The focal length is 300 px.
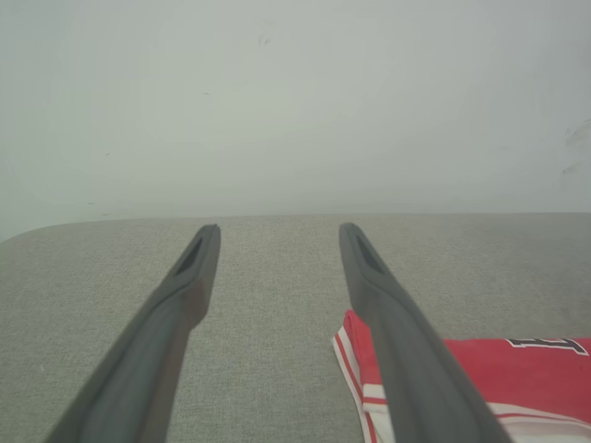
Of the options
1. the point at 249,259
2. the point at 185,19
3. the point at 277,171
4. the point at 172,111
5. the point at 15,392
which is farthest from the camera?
the point at 277,171

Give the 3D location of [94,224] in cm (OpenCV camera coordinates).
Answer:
(-32.0, 0.5, 47.1)

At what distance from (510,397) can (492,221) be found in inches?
13.14

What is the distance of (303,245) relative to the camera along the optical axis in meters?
0.406

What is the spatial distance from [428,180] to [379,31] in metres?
0.334

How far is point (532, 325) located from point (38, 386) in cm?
44.2

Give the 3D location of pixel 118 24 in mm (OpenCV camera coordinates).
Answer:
(-302, -337, 489)

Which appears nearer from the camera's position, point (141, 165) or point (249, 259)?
point (249, 259)

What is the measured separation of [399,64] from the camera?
562 mm

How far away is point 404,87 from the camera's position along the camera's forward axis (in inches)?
23.03

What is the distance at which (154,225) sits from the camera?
1.525 ft

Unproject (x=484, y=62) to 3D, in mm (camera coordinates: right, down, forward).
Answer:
(369, -311, 575)

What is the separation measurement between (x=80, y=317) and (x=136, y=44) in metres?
0.464

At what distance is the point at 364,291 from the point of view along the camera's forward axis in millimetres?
81

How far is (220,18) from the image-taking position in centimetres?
49.9

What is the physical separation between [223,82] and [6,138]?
17.82 inches

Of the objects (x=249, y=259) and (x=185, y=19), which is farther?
(x=185, y=19)

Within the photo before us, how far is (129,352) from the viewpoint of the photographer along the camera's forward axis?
0.198 ft

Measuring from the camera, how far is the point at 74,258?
0.376m

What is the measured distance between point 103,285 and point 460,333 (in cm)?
37.2

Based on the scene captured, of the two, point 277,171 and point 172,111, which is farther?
point 277,171

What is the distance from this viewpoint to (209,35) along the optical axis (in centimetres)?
51.1

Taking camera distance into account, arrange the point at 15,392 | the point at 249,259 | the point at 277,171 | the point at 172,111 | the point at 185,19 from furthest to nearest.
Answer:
1. the point at 277,171
2. the point at 172,111
3. the point at 185,19
4. the point at 249,259
5. the point at 15,392
